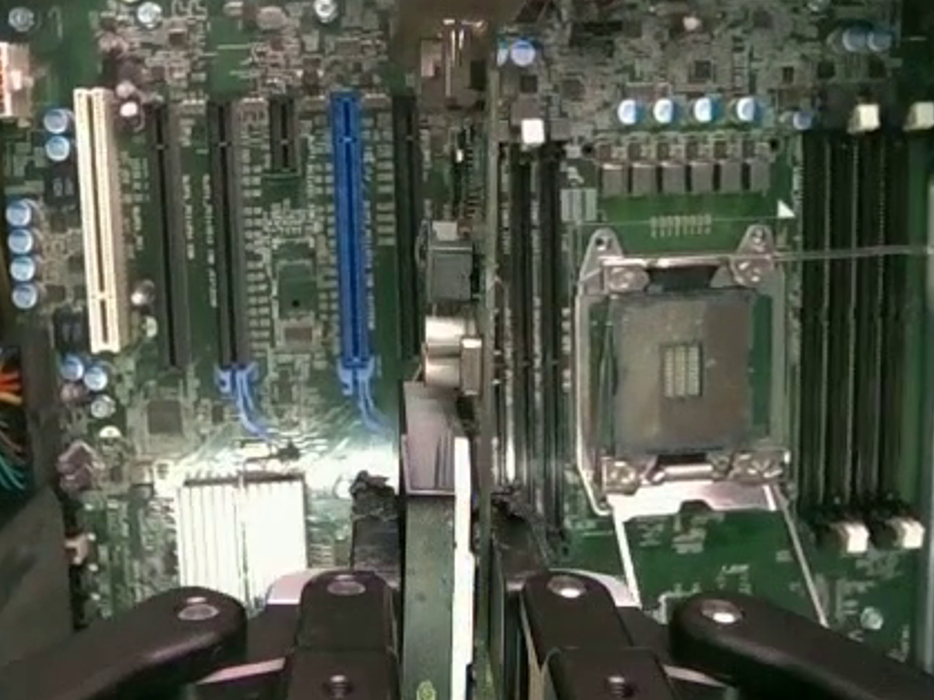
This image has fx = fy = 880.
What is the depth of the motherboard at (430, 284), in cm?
30.6
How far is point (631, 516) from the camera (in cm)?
30.4
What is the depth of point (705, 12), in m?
0.301
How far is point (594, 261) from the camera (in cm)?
30.6
